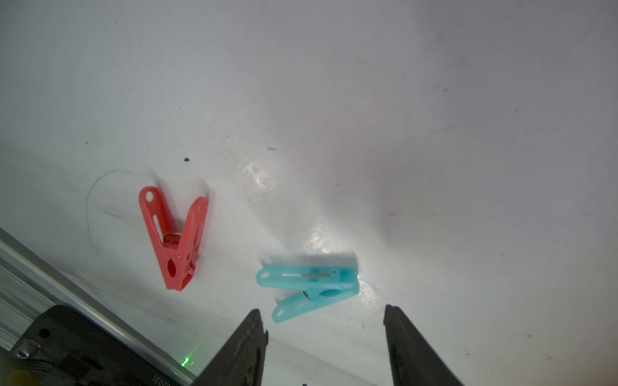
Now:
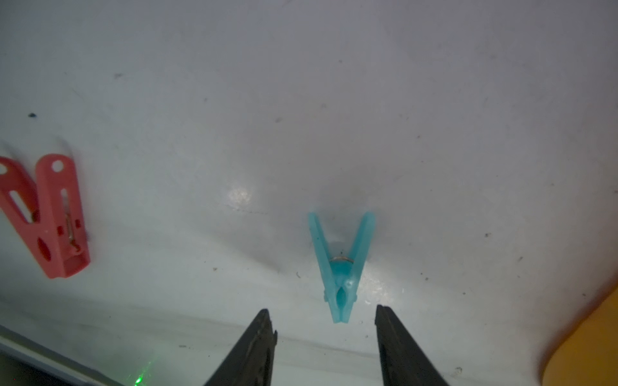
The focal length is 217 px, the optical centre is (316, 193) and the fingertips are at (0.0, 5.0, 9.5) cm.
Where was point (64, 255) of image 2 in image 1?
[184, 274]
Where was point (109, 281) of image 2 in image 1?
[205, 293]
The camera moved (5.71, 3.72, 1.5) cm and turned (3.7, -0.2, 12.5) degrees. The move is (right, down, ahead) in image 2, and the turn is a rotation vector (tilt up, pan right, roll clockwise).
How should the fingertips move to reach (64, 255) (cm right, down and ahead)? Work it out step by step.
Same point in image 1: (184, 274)
Lens distortion: small
Corrected for the turn = (184, 274) rotated by (-3.7, 0.2, -12.5) degrees = (204, 318)
Shift in x = 204 − 64 = 140 px
Pixels from centre = 204 − 316 = -112 px
Depth = (focal length × move right − pixels from centre × move ahead) / shift = (217 × 5.71 − (-112) × 1.5) / 140 = (1239.07 − (-168)) / 140 = 1407.07 / 140 = 10.1 cm
Right of the camera ≈ -11.8 cm
Down from the camera ≈ 2.7 cm
Offset = (right, down, depth) − fingertips = (-11.8, 2.7, 10.1) − (0.0, 5.0, 9.5) = (-11.8, -2.3, 0.6) cm
Between the fingers? no
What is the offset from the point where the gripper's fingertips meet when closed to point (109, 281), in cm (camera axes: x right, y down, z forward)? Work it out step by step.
Same point in image 1: (205, 293)
Lens distortion: small
Corrected for the turn = (205, 293) rotated by (-3.7, 0.2, -12.5) degrees = (229, 333)
Shift in x = 229 − 109 = 120 px
Pixels from centre = 229 − 316 = -87 px
Depth = (focal length × move right − pixels from centre × move ahead) / shift = (217 × 5.71 − (-87) × 1.5) / 120 = (1239.07 − (-130.5)) / 120 = 1369.57 / 120 = 11.4 cm
Right of the camera ≈ -10.9 cm
Down from the camera ≈ 4.4 cm
Offset = (right, down, depth) − fingertips = (-10.9, 4.4, 11.4) − (0.0, 5.0, 9.5) = (-10.9, -0.6, 1.9) cm
Between the fingers? no
